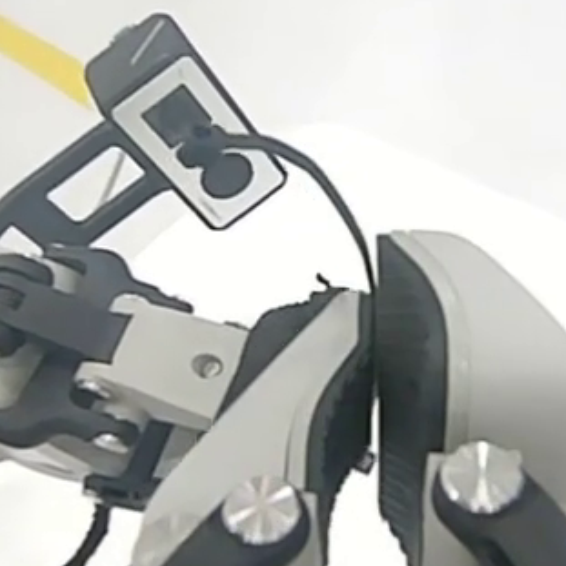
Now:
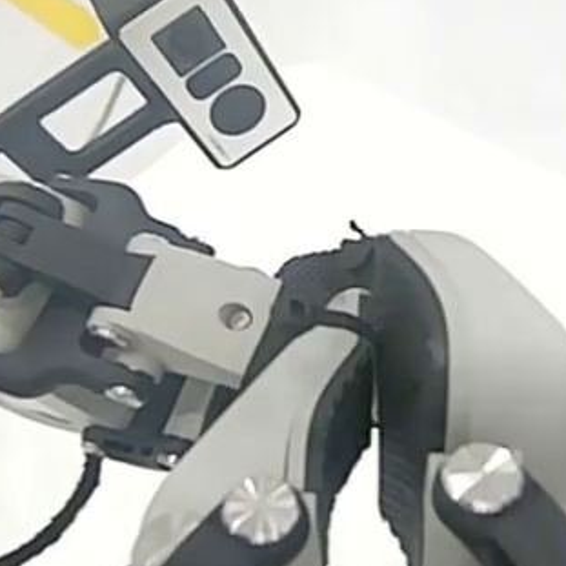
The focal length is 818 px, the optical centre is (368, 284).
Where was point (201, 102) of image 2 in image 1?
[191, 171]
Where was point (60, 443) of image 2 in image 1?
[68, 494]
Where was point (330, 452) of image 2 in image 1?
on the gripper
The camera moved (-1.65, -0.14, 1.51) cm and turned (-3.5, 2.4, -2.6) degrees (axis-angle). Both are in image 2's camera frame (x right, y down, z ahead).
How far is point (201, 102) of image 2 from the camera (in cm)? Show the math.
Match in image 1: (191, 171)
Lens distortion: small
Corrected for the turn = (191, 171) rotated by (3.5, -2.4, 2.6) degrees = (159, 109)
Shift in x = 159 - 201 = -42 px
Pixels from centre = 159 - 368 = -209 px
Depth = (focal length * move right - pixels from centre * move ahead) / shift = (818 * (-1.65) - (-209) * 1.51) / (-42) = (-1349.7 - (-315.59)) / (-42) = -1034.11 / (-42) = 24.6 cm
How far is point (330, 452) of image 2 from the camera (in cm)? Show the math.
Match in image 1: it moves with the camera, so can't triangulate
Depth by eye ~ 10.4 cm
